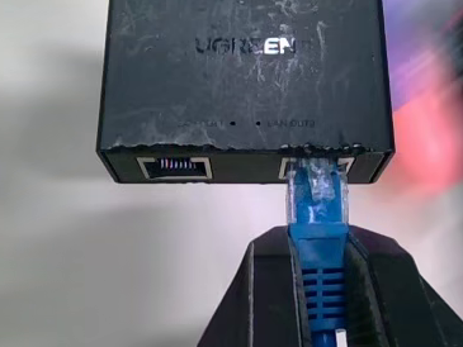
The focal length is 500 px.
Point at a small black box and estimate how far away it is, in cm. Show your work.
Location: (245, 67)
Opposite edges: (104, 69), (386, 69)
Apparent size = 386 − 104 = 282 px
Actual size ≈ 5.4 cm
Distance from the camera = focal length × actual size / apparent size = 500 × 5.4 / 282 = 9.6 cm
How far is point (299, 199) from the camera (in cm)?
9.5
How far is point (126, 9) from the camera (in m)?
0.10
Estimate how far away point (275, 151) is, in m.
0.09
